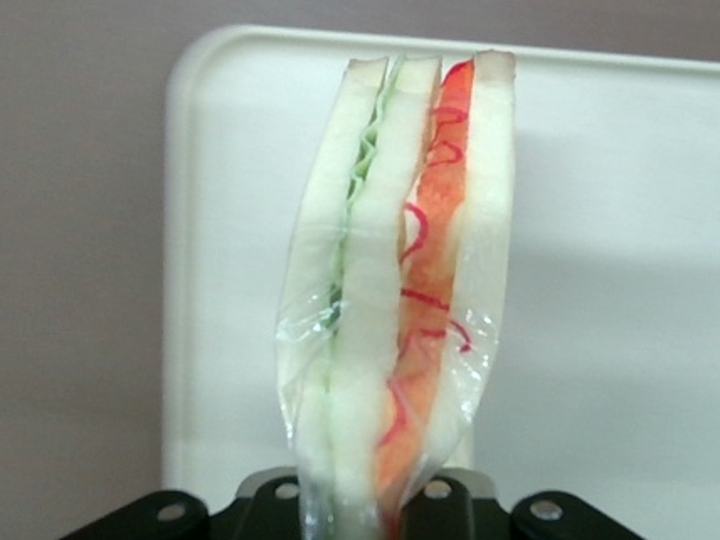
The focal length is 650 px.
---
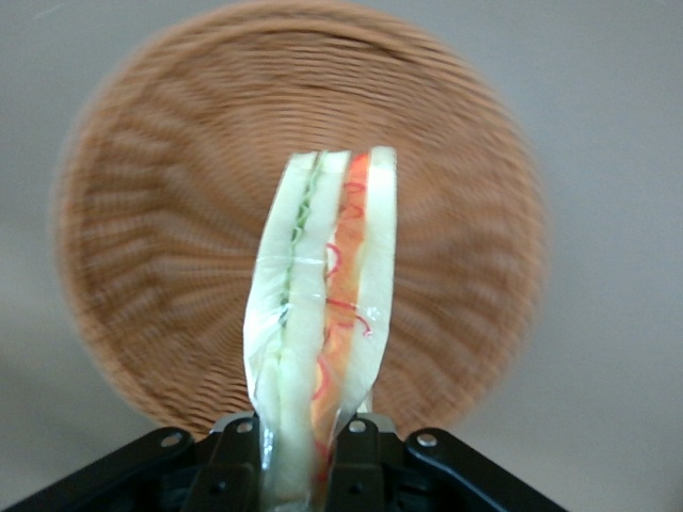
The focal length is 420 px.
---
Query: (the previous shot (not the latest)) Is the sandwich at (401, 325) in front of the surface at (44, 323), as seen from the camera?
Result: yes
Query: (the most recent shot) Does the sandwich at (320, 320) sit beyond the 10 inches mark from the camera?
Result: no
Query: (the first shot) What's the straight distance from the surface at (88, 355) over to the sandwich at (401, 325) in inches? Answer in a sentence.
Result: It comes to 9.5 inches.
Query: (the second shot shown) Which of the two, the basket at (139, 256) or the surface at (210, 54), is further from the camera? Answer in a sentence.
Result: I think the basket at (139, 256).
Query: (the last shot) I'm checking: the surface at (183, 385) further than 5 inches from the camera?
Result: yes
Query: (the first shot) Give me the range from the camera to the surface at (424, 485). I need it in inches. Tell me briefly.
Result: Maybe 4.8 inches.
